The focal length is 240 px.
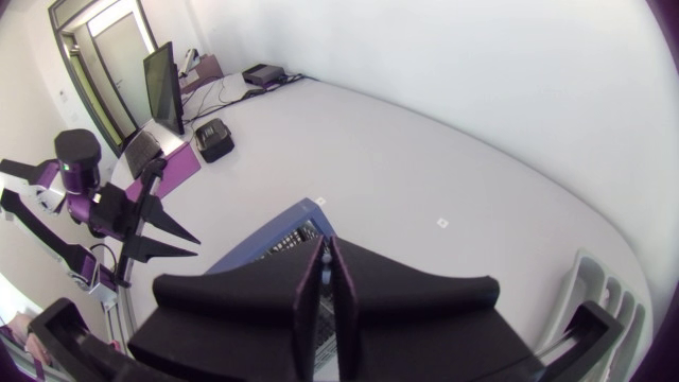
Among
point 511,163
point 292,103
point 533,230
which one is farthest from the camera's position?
point 292,103

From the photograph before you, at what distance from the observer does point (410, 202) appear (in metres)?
0.429

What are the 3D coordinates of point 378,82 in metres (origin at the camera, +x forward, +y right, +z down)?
(0.683, 0.147, -0.294)

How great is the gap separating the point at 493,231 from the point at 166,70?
1.136 m

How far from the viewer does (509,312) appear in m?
0.243

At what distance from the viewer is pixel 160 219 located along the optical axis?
0.238 meters

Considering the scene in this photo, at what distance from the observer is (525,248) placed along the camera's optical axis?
302 millimetres

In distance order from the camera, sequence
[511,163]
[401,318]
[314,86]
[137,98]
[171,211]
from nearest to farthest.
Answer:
[401,318] → [511,163] → [171,211] → [314,86] → [137,98]

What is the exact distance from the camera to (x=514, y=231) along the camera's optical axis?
1.085ft

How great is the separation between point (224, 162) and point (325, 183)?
12.55 inches

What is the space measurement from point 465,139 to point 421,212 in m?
0.250

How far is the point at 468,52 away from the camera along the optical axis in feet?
1.340

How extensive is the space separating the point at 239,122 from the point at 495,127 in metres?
0.782

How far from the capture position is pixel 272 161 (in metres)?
0.591

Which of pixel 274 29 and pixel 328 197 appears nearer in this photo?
pixel 328 197

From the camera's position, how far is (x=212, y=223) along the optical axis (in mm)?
486

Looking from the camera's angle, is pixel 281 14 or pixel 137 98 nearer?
pixel 281 14

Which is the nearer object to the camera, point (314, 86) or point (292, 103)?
point (292, 103)

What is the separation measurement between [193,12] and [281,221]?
248.0 cm

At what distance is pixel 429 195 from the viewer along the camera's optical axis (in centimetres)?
43.0

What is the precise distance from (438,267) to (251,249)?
29.2cm

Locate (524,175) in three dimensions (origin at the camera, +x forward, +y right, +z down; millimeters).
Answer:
(403, 427, -7)

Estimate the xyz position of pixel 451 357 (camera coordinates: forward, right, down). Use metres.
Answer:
(0.031, 0.022, 0.033)
